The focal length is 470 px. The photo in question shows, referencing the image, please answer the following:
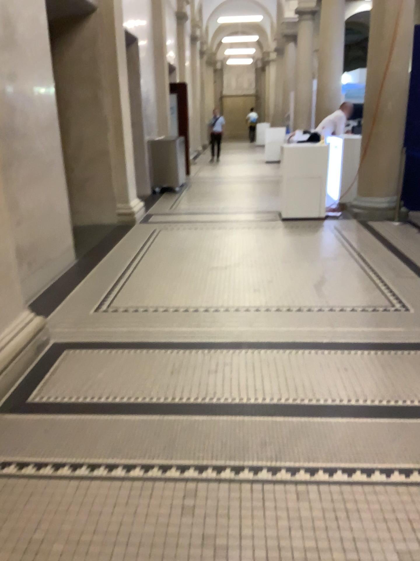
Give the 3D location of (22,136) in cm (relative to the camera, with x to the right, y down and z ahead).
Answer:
(-149, -110, 374)

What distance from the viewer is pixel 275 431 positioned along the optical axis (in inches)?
87.7

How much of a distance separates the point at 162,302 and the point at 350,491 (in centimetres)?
232

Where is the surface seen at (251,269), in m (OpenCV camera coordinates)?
(0.41, -0.05, 4.58)

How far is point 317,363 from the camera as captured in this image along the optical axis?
2846 millimetres

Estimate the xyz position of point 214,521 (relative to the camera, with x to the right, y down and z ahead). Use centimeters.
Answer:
(2, 92, 176)

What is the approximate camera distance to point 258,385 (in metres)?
2.63

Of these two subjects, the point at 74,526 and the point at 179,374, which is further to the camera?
the point at 179,374

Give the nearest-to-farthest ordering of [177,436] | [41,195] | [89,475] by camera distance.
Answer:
[89,475]
[177,436]
[41,195]

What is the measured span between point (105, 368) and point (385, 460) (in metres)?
1.63

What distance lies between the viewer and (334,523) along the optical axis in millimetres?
1722

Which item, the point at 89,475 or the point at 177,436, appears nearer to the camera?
the point at 89,475

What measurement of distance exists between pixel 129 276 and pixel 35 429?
228 centimetres

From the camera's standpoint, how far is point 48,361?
9.61 feet

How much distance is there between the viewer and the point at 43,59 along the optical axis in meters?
4.15

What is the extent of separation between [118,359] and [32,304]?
1.26 m

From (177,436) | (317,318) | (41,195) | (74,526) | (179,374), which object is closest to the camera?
(74,526)

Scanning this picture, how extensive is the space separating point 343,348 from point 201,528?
162 cm

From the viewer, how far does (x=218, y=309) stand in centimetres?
369

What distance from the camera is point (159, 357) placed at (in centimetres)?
298

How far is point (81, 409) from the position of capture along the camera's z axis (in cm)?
244

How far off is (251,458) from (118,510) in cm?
59

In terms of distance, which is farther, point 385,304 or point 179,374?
point 385,304
